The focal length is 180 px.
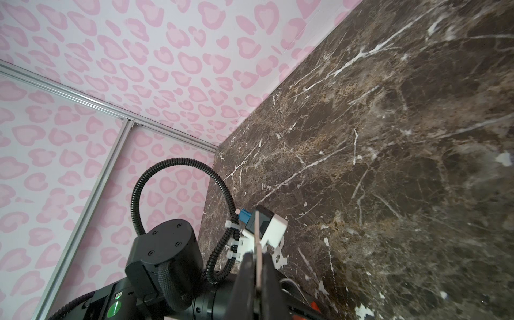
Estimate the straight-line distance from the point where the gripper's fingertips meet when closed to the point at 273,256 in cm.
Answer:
28.3

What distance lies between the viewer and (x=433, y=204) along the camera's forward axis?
0.178 metres

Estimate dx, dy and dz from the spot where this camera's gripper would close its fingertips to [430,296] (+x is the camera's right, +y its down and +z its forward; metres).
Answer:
(0.159, 0.065, 0.068)

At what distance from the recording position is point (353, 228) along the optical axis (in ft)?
0.776

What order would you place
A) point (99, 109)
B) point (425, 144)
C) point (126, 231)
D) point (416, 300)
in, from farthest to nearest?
point (99, 109) → point (126, 231) → point (425, 144) → point (416, 300)

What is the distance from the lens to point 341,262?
9.31 inches

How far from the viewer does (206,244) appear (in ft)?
2.142

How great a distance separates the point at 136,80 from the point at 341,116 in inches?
27.05

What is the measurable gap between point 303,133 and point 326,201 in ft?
0.490

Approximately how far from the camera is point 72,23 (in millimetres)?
494

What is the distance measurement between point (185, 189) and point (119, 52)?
0.542 metres

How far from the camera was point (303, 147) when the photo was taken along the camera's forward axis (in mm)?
363

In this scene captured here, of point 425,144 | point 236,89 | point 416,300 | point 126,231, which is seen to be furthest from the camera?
point 126,231

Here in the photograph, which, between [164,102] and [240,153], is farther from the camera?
[164,102]

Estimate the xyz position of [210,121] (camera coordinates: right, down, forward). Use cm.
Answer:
(-19.5, -16.4, 78.9)

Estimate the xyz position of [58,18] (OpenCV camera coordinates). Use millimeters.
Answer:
(-533, -362, 487)

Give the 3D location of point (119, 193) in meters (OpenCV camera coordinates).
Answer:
(-0.539, 0.121, 0.712)

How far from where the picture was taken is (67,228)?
0.605 metres

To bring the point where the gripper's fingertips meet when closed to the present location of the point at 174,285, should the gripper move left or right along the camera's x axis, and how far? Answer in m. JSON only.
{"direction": "left", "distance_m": 0.085}

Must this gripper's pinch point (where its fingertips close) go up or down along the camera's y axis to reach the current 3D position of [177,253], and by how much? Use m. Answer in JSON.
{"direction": "down", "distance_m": 0.039}

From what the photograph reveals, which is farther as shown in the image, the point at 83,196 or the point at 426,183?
the point at 83,196

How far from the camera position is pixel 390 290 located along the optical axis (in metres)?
0.187

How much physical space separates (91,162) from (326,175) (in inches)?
33.27

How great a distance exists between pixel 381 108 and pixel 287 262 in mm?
272

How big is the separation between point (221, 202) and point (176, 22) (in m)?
0.517

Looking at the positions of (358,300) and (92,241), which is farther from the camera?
(92,241)

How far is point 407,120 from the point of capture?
0.220 meters
